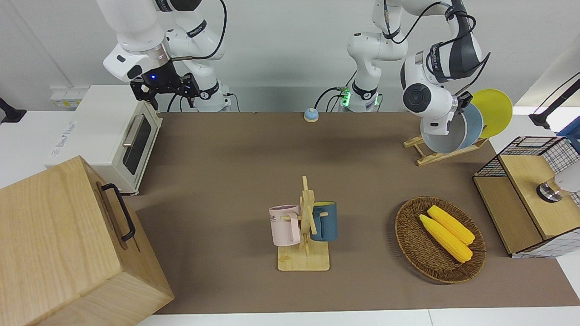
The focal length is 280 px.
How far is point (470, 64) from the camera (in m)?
0.656
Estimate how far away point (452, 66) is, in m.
0.669
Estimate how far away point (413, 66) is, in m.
0.730
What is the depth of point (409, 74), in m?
0.728
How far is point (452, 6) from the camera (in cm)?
69.6
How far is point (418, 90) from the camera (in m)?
0.691
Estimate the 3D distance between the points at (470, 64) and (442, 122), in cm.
17.6
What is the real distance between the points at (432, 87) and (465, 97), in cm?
24.1
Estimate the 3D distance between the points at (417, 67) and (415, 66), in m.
0.006
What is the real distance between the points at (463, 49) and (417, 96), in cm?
14.0
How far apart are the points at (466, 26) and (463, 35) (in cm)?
4.2
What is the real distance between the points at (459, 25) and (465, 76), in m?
0.126
